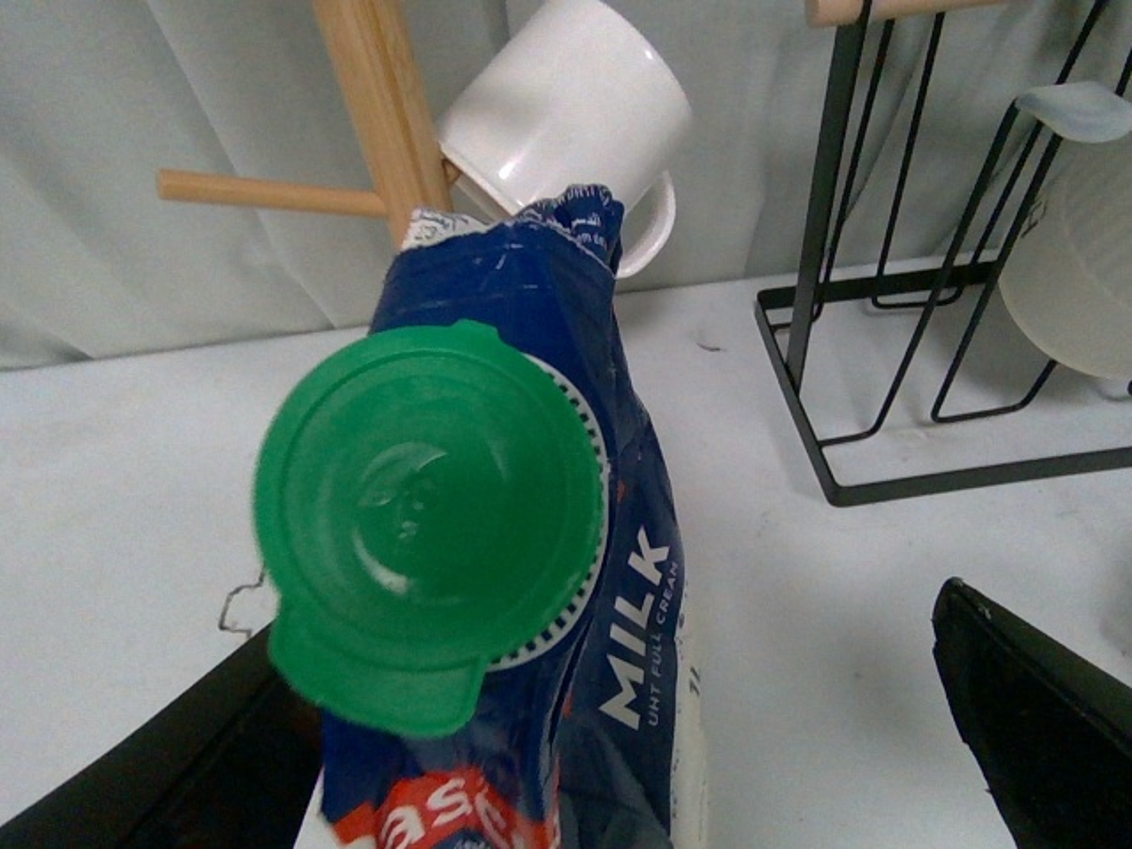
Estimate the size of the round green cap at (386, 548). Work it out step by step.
True size ≈ 3.3 cm
Opposite edges: (281, 672), (538, 369)
Size in the image = √((538 − 281)² + (672 − 369)²) = 397 px
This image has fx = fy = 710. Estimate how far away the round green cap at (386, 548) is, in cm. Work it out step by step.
Depth = focal length × true size ÷ size in the image = 710 × 3.3 ÷ 397 = 5.9 cm
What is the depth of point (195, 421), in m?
0.375
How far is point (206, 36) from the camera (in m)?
0.255
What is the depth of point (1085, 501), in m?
0.287
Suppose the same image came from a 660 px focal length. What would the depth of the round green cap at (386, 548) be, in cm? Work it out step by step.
Depth = focal length × true size ÷ size in the image = 660 × 3.3 ÷ 397 = 5.5 cm
